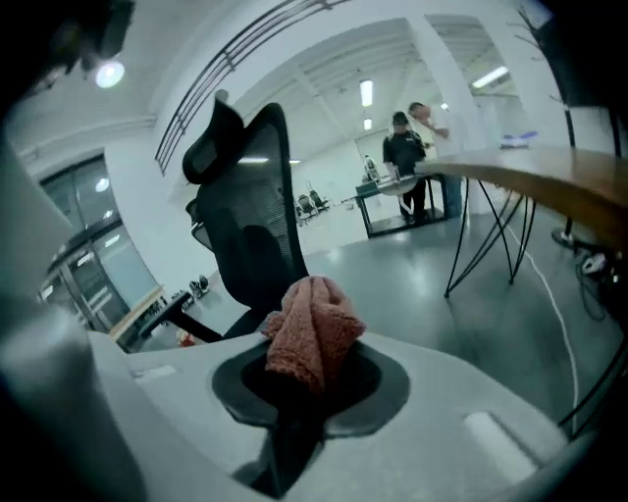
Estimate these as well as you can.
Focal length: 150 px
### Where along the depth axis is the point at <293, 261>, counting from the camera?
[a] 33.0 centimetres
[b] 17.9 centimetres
[a]

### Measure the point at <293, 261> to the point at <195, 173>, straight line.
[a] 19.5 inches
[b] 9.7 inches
[a]

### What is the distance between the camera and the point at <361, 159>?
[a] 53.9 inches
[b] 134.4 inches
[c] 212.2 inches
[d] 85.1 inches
[c]

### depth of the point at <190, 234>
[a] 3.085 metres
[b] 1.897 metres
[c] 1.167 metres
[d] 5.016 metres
[a]

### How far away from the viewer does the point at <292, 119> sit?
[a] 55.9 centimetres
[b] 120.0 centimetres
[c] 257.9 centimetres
[c]

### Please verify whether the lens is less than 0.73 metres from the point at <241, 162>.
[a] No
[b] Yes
[b]

